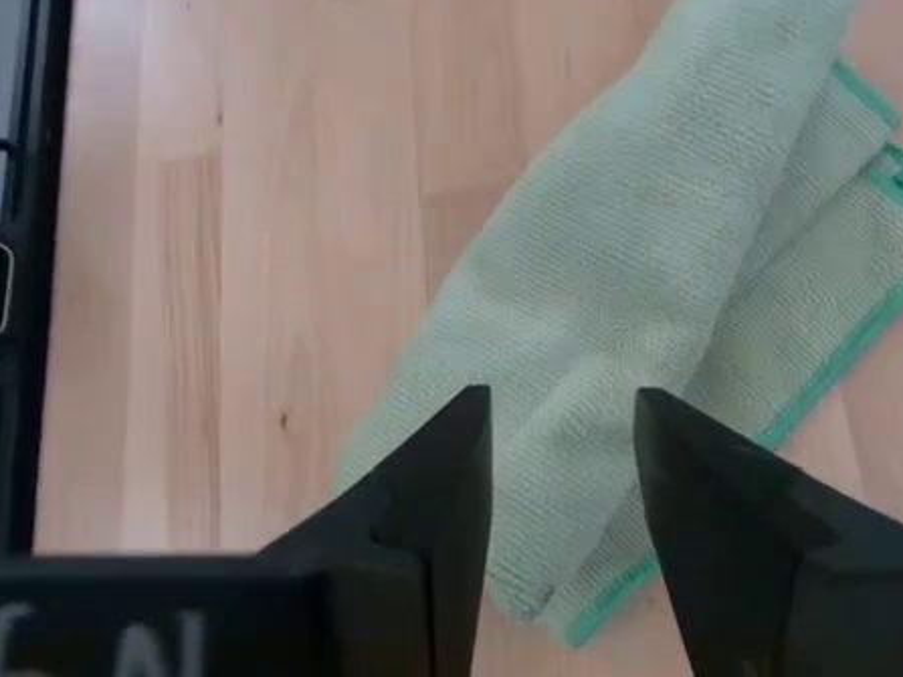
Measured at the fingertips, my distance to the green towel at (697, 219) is 4 inches.
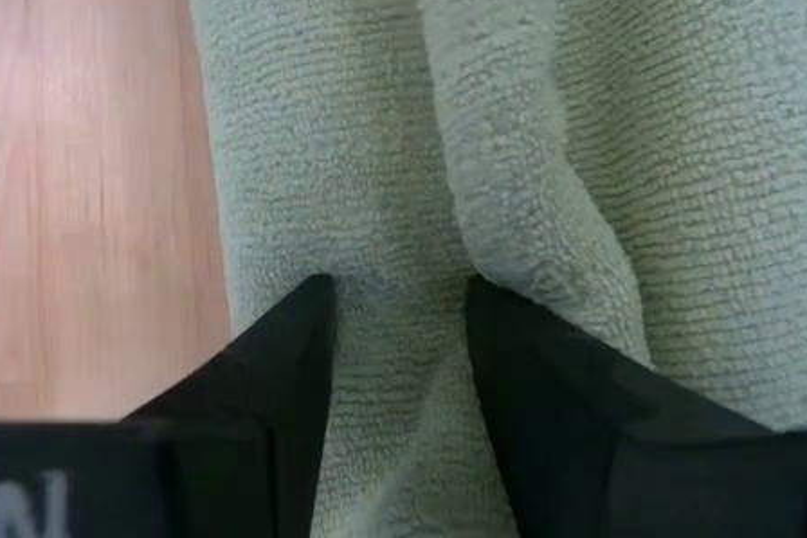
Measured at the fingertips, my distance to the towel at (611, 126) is 2 inches.
